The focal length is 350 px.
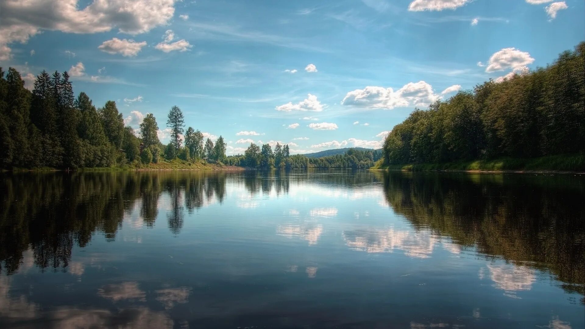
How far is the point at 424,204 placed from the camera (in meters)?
23.2

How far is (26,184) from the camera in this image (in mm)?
38938

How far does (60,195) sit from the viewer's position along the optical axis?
2811 cm

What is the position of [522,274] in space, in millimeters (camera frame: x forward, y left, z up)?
(8570, -5581, -2682)

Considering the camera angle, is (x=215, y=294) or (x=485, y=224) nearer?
(x=215, y=294)

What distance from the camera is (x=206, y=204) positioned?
79.6ft

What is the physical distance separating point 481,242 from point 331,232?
5.44 m

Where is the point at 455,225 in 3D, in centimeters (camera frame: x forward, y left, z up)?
(1532, -709, -265)

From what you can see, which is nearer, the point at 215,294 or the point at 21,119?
the point at 215,294

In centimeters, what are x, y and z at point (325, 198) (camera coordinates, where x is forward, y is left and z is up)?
(2834, -263, -273)

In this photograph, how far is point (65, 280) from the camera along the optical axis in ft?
27.4

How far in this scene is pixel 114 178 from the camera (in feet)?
203

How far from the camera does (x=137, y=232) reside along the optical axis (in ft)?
46.9

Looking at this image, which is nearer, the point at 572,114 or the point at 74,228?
the point at 74,228

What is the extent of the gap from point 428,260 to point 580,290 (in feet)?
11.2

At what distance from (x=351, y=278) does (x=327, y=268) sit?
97cm

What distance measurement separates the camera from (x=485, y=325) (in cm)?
605

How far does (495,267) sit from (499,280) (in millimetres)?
1191

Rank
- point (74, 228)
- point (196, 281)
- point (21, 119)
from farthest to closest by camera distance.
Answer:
point (21, 119) → point (74, 228) → point (196, 281)

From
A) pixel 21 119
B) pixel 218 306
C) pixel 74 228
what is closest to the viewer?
pixel 218 306

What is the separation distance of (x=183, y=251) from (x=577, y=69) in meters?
65.7

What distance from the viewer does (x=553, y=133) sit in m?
59.3

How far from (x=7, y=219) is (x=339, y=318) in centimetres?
1723
